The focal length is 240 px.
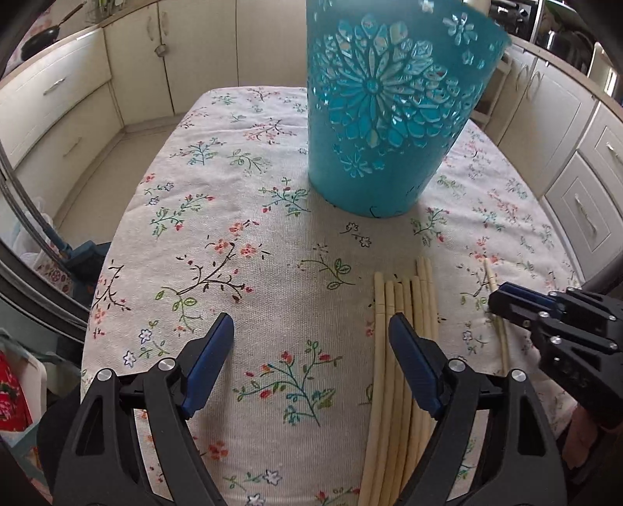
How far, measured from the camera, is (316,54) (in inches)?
3.84

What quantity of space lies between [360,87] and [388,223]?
0.104 metres

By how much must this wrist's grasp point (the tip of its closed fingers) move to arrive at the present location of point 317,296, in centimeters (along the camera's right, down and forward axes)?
(0.5, -1.0, 0.6)

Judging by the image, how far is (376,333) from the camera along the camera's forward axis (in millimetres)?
125

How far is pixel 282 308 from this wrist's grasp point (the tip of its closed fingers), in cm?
1.6

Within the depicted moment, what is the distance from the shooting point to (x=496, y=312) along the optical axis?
13.0cm

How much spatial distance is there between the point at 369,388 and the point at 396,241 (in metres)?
0.102

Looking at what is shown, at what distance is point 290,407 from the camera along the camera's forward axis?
0.101 metres

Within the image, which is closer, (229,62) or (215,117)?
(215,117)

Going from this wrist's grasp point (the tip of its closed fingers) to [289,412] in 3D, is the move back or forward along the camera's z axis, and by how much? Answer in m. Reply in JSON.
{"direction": "back", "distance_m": 0.031}

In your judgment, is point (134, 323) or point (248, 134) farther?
point (248, 134)

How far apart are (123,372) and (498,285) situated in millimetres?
270

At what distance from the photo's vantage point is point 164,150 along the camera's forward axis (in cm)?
20.2

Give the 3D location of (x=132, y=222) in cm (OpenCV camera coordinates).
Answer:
(-14.0, -2.5, 15.1)

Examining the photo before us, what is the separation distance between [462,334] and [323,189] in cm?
14.3

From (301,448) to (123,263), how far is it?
16.1 centimetres

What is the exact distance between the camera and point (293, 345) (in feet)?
0.393

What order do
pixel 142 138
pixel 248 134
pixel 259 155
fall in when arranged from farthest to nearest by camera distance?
pixel 142 138 > pixel 248 134 > pixel 259 155

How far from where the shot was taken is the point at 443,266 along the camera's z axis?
6.15 inches

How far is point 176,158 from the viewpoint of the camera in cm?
19.5

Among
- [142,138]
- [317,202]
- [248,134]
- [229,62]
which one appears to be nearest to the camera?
[317,202]

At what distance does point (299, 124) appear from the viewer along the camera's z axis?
0.786ft

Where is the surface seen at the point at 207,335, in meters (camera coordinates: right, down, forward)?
(-0.044, 0.036, 0.093)

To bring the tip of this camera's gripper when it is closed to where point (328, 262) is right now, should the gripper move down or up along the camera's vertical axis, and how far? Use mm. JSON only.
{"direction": "up", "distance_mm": 29}

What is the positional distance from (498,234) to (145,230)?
0.309 m

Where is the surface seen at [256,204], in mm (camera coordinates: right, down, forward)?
(-39, -36, 171)

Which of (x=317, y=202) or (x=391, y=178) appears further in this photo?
(x=317, y=202)
